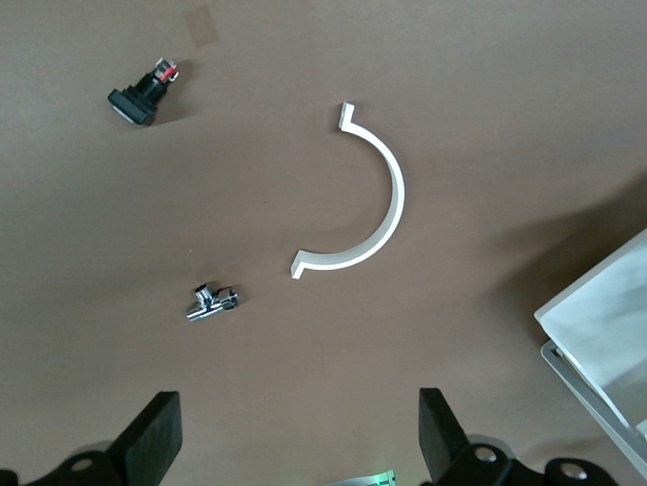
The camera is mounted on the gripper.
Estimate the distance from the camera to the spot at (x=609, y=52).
Roughly 40.8 centimeters from the viewpoint.
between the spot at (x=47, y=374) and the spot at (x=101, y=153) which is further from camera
The spot at (x=47, y=374), by depth.
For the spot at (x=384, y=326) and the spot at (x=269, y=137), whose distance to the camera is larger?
Farther: the spot at (x=384, y=326)
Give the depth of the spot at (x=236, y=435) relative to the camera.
The depth is 56.8 centimeters.
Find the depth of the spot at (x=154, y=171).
It's about 41.4 centimeters away.
